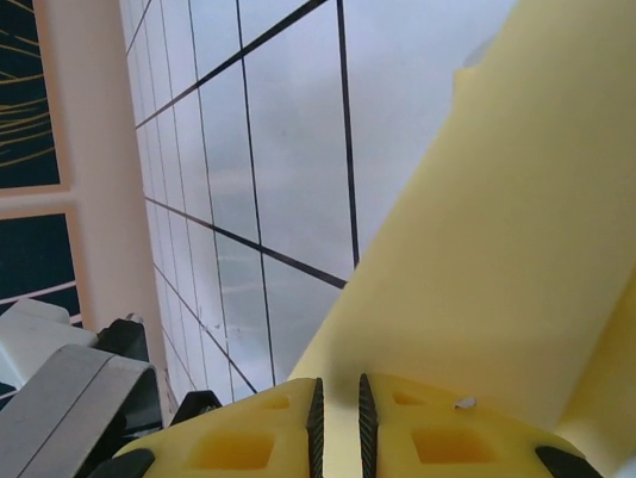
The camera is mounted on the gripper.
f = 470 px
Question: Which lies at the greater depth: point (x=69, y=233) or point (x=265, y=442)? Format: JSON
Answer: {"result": "point (x=69, y=233)"}

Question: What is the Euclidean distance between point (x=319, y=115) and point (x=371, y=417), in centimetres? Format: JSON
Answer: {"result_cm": 12.0}

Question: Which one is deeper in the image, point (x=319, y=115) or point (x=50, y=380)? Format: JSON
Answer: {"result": "point (x=319, y=115)"}

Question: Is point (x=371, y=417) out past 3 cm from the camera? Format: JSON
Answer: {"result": true}

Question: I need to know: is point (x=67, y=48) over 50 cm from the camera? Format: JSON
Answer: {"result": true}

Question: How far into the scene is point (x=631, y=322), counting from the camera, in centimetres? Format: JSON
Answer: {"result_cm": 7.3}

